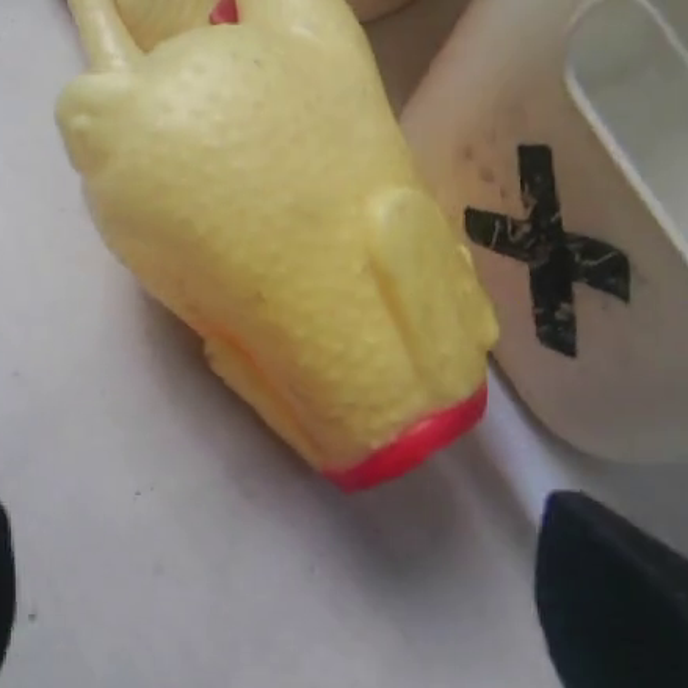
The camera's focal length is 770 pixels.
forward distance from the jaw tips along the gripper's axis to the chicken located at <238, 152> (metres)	0.072
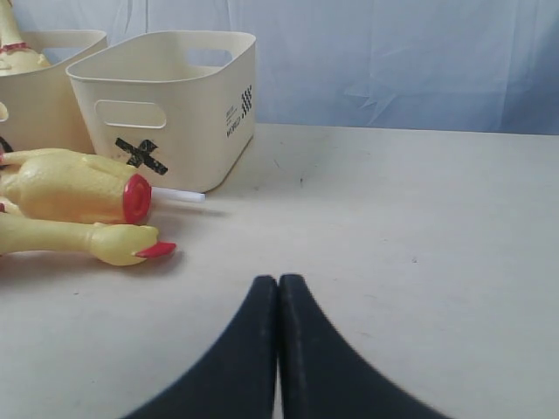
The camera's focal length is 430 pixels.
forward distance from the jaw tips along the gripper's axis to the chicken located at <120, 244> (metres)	0.245
